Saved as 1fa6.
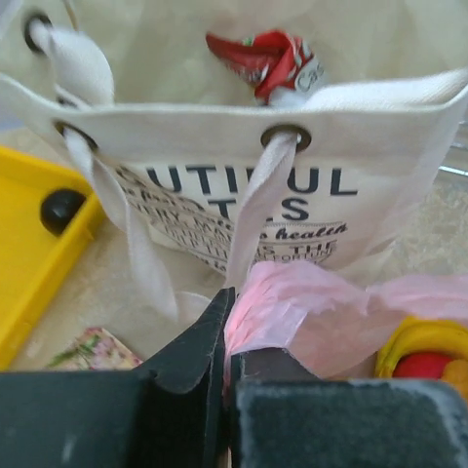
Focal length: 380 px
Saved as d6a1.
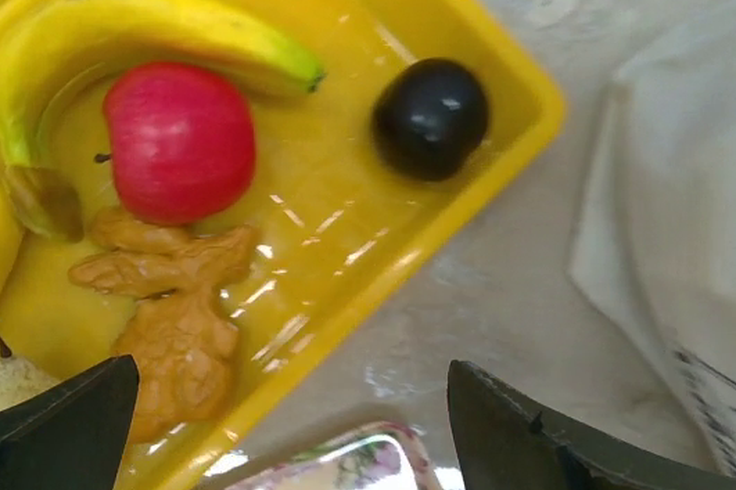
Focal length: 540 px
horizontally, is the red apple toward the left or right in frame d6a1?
Left
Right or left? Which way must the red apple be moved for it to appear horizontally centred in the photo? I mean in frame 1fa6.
Left
